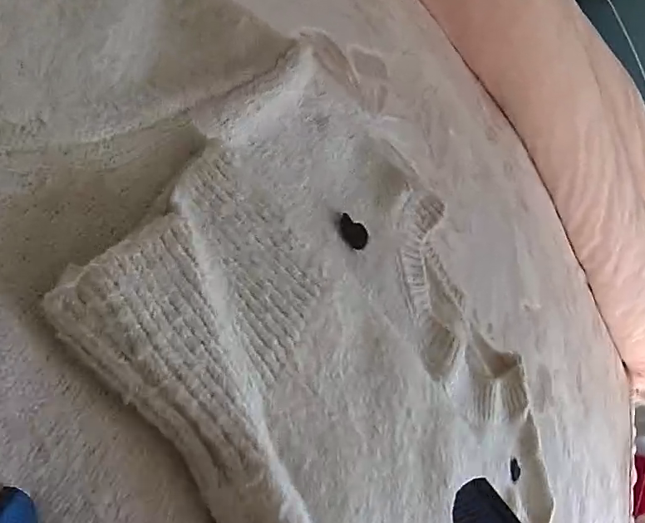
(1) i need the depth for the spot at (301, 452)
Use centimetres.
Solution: 16.1 cm.
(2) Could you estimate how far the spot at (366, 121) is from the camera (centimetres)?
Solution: 29.2 cm.
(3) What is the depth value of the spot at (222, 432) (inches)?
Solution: 5.0 in.
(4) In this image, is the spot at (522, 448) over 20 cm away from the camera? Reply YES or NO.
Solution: YES.
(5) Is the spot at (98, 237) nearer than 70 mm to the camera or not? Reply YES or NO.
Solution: NO.
